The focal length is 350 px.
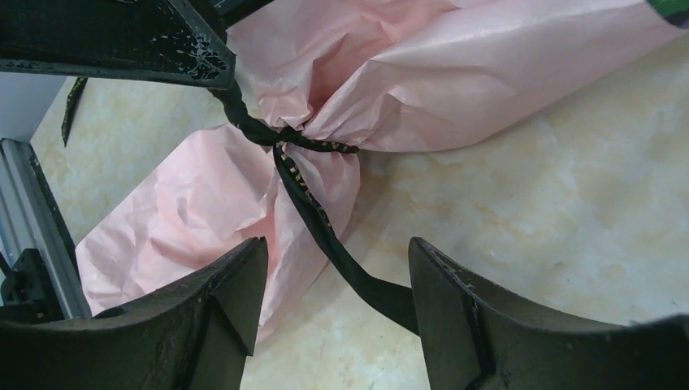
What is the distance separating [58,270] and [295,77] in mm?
400

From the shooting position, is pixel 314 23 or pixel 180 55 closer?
pixel 180 55

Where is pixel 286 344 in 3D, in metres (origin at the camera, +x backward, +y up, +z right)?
(-0.241, -0.102, -0.040)

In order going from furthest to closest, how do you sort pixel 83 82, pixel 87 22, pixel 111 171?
pixel 83 82 > pixel 111 171 > pixel 87 22

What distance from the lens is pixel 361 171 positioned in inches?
9.30

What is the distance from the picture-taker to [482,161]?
20.2cm

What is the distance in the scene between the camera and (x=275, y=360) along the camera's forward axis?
0.798 ft

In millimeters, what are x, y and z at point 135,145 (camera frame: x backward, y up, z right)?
(-359, 53, -216)

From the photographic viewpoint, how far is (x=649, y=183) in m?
0.166

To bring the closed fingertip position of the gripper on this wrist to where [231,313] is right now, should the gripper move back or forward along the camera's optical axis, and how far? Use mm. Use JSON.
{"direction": "back", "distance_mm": 48}

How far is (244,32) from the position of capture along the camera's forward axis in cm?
15.2

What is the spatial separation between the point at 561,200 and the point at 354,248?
0.396 ft

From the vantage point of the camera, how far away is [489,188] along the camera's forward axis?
19.8cm

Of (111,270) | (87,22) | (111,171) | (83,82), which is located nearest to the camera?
(87,22)

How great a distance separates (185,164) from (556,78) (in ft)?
0.707

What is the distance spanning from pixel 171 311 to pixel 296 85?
0.362 ft

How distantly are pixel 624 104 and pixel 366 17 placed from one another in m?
0.138

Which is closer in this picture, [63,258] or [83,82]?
[63,258]

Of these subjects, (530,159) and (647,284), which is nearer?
(647,284)

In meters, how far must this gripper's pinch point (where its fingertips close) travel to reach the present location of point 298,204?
0.033

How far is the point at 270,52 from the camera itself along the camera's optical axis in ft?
0.506

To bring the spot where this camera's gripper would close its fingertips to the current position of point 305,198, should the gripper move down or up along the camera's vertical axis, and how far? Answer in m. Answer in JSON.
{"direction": "up", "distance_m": 0.020}

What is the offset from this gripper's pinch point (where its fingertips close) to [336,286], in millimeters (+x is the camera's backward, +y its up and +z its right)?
(-82, -38, -1)

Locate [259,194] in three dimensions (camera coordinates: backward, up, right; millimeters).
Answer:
(-188, 1, -46)

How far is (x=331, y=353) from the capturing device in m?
0.225

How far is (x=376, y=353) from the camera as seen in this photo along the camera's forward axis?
21.2 centimetres

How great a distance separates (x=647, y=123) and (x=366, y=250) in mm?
162
